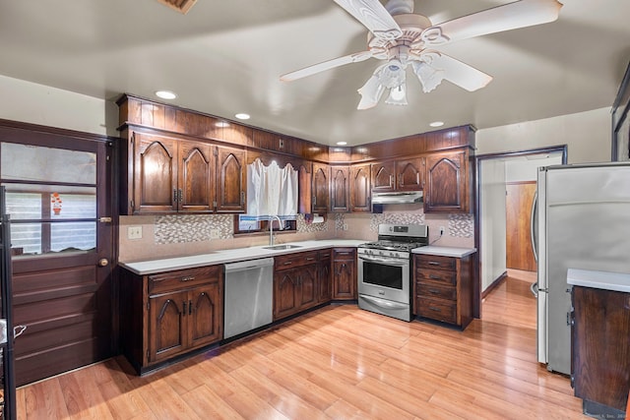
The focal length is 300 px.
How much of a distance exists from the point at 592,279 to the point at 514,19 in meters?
1.81

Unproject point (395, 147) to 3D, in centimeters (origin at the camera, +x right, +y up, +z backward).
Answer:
(113, 89, -417)

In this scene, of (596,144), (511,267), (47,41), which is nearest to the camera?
(47,41)

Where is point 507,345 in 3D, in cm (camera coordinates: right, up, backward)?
(191, -135, -295)

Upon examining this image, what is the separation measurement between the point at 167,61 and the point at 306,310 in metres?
3.04

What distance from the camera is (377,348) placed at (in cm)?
288

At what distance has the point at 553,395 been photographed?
2158 mm

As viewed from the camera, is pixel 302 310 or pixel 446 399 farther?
pixel 302 310

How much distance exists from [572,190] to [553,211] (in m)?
0.21

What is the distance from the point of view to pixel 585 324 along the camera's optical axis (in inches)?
78.2

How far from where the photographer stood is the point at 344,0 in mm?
1044

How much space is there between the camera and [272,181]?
371 cm

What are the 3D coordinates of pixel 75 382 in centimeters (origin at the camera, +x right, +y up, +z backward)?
(-189, -136, -234)

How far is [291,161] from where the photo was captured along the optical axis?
401 centimetres

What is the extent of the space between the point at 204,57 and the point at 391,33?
1274 millimetres

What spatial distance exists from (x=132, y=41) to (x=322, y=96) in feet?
4.66

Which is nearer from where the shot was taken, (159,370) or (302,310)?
(159,370)

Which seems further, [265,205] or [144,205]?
[265,205]

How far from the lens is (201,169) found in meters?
3.05

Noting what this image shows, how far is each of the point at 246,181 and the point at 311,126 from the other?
1009mm

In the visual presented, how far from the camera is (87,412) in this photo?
199 cm

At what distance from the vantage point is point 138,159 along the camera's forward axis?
263 cm

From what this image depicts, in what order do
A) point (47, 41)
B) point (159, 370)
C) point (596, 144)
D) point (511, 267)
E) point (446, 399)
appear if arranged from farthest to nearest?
point (511, 267) > point (596, 144) > point (159, 370) > point (446, 399) > point (47, 41)
